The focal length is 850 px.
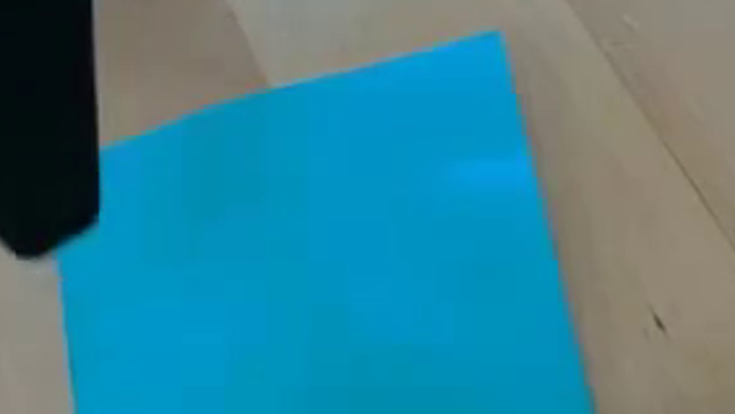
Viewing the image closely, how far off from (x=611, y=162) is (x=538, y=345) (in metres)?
0.024

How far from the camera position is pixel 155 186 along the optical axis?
12.1 cm

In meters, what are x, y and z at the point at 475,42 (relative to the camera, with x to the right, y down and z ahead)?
(0.014, -0.021, 0.110)

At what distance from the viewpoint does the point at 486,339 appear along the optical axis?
0.327ft

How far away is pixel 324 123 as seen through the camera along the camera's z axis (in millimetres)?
114

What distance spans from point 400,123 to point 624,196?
3.0cm

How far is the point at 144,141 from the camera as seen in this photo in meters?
0.123

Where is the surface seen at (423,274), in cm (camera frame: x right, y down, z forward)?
(0.7, 0.8, 10.5)

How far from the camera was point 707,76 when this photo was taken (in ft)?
0.325

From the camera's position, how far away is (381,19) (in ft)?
0.374

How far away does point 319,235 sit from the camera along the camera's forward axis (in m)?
0.111

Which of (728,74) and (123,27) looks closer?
(728,74)

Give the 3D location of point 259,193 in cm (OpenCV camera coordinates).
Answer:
(-1.4, -0.1, 11.5)

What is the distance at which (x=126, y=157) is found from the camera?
124 millimetres

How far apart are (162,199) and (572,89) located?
0.056 meters

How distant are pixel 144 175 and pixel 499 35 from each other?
0.052 meters

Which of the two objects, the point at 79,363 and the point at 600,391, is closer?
the point at 600,391

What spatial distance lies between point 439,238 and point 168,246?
3.8cm

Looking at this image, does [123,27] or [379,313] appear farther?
[123,27]

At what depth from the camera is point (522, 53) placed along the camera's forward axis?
0.108m

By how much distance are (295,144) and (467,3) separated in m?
0.029
